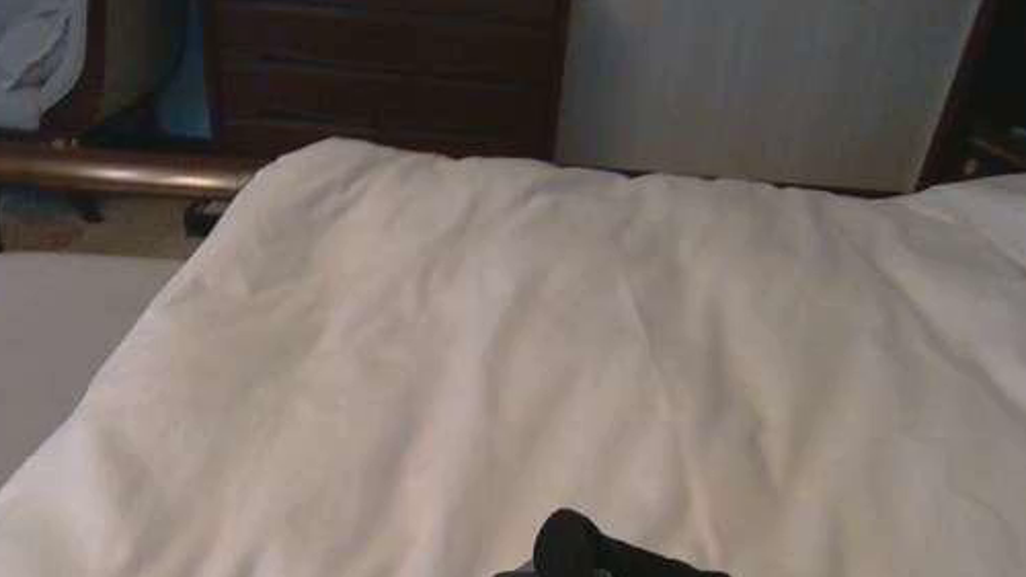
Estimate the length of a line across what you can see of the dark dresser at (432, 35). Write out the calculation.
Physical size ≈ 113.5 cm
Edge pixels: (203, 34), (564, 37)
Size in the image = √((564 − 203)² + (37 − 34)²) = 361 px
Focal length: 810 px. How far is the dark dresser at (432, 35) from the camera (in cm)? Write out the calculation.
Depth = focal length × physical size ÷ size in the image = 810 × 113.5 ÷ 361 = 254.7 cm
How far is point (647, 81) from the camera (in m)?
3.085
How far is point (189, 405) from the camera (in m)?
0.613
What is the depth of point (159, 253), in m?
2.437
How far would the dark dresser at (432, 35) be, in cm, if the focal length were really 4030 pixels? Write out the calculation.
Depth = focal length × physical size ÷ size in the image = 4030 × 113.5 ÷ 361 = 1267.0 cm
